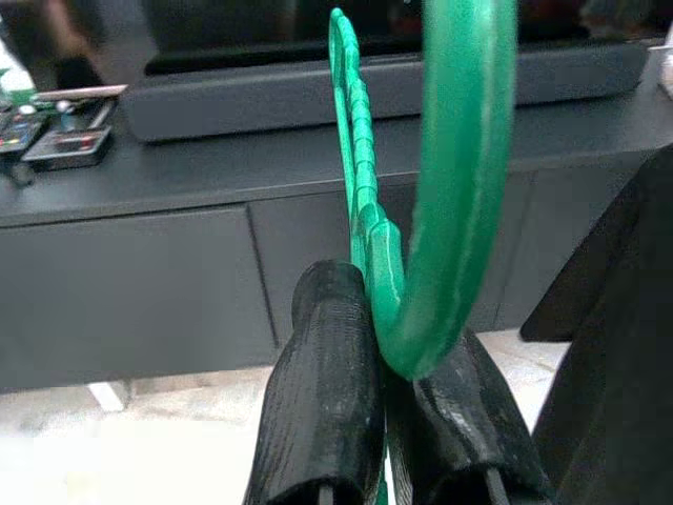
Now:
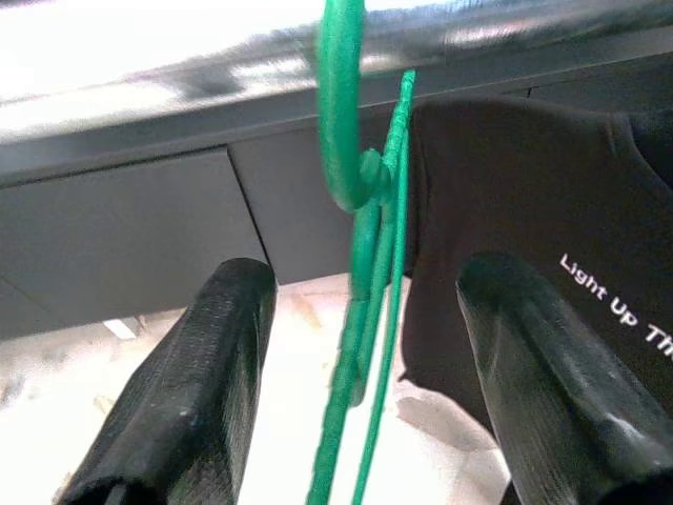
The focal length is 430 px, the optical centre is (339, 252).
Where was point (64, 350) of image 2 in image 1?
[45, 421]
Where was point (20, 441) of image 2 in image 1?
out of view
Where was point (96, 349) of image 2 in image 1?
[78, 423]
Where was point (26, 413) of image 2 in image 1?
out of view
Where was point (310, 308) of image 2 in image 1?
hidden
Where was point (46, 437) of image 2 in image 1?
out of view
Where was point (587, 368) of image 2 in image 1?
on the gripper
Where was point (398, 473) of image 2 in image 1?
out of view
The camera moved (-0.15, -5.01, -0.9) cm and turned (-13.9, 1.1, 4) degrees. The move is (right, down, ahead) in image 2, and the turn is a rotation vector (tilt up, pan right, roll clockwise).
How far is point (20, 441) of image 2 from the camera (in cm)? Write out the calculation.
In image 1: out of view, so can't triangulate
Depth ≈ 90.3 cm
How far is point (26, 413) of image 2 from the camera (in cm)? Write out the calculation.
In image 1: out of view, so can't triangulate
Depth ≈ 93.7 cm
